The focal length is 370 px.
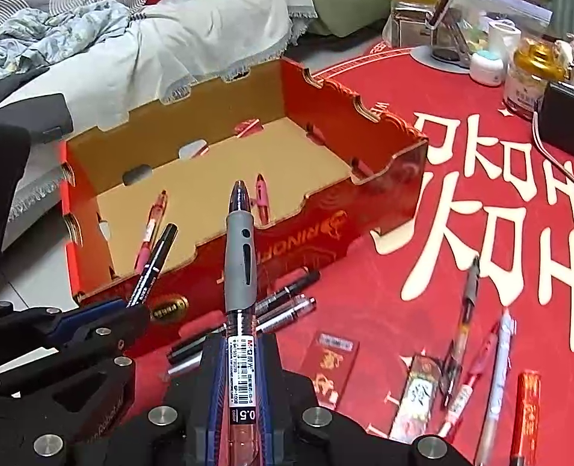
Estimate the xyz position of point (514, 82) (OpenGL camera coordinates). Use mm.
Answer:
(352, 228, -455)

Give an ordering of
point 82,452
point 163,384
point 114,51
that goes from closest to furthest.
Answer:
1. point 82,452
2. point 163,384
3. point 114,51

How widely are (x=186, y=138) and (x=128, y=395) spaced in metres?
0.375

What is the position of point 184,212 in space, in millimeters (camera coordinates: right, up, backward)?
(-107, 22, -377)

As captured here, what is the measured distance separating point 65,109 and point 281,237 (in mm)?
782

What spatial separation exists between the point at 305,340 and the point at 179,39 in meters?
1.082

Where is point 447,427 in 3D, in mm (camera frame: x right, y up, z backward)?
(110, -125, -204)

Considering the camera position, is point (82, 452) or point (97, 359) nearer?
point (82, 452)

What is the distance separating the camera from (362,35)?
1.988 metres

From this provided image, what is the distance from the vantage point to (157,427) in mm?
68

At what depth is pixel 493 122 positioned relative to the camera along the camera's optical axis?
0.460 meters

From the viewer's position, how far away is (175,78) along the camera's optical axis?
105.4 centimetres

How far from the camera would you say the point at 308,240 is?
0.916 feet

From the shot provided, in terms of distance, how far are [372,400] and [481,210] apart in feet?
0.751

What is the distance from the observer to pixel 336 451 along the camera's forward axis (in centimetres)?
6.5

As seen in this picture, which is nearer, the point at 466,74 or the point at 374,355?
the point at 374,355

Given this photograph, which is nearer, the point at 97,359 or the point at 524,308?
the point at 97,359

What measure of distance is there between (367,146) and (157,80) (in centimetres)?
87.6

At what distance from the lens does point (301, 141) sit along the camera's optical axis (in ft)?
1.471

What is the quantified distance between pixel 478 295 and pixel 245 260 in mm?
236

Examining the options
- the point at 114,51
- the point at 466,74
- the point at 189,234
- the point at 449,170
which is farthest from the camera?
the point at 114,51

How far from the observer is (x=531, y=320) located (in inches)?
10.13

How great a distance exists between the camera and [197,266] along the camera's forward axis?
23.4 cm
